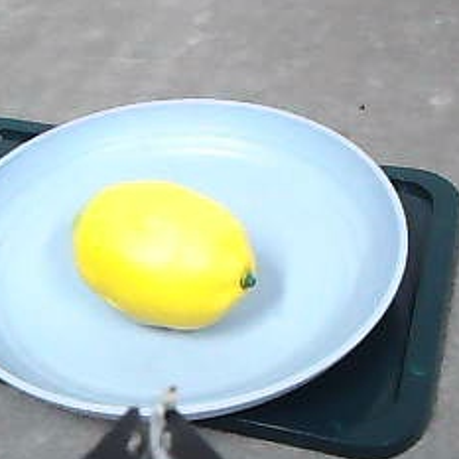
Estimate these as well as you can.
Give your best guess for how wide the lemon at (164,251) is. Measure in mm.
~69 mm.

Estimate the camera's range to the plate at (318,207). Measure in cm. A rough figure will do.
~40 cm.

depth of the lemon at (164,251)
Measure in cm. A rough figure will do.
~33 cm.

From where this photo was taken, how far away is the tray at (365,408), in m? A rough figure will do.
~0.33 m.

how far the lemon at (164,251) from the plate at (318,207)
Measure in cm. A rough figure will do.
~10 cm.

